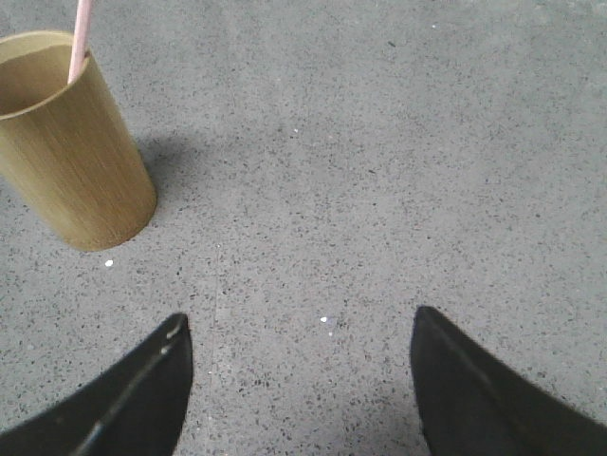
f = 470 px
estimated depth of pixel x=230, y=436: 26.6 cm
range to pixel x=295, y=36: 49.9 cm
pixel x=24, y=333 camera distance: 30.9 cm
extra camera distance pixel x=583, y=100 compared to pixel x=52, y=259: 7.4 cm
estimated depth of pixel x=533, y=312: 30.0 cm
pixel x=24, y=333 ↔ pixel x=52, y=259 distance: 5.6 cm
camera depth of pixel x=72, y=166: 27.9 cm
distance between pixel x=533, y=312 and pixel x=230, y=436: 20.1 cm
